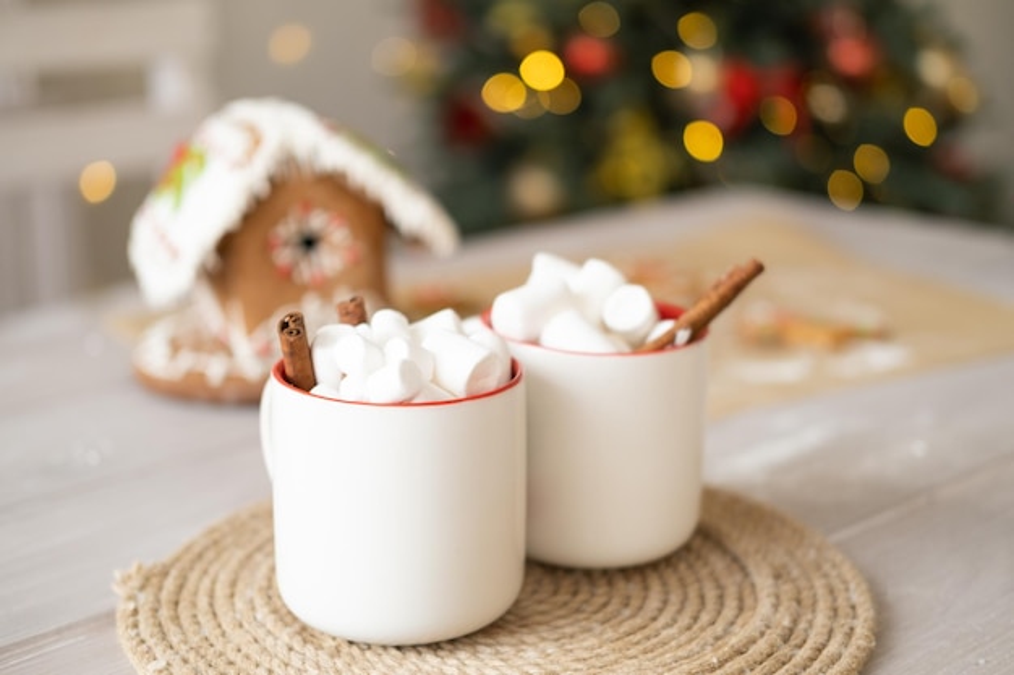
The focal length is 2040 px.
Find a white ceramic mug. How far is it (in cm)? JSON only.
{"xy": [397, 512], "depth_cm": 68.5}
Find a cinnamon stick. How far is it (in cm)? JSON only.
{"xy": [708, 305], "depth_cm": 75.4}
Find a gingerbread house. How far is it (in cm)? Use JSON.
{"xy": [264, 241], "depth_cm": 100.2}
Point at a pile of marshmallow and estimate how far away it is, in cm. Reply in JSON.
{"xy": [409, 358], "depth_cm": 68.4}
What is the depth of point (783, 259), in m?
1.30
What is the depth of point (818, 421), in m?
0.97
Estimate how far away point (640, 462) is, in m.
0.75
